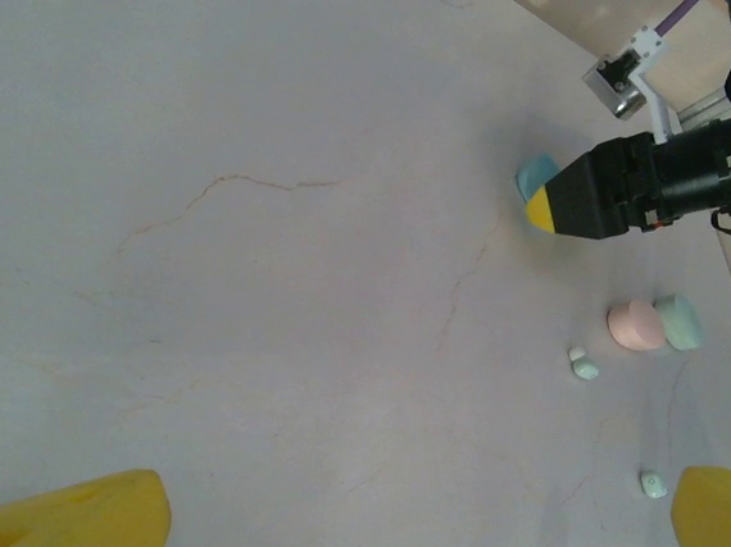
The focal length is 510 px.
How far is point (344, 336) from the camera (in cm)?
26.7
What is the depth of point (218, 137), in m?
0.257
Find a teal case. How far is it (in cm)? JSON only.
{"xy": [680, 322], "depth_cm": 49.1}
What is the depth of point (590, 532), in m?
0.343
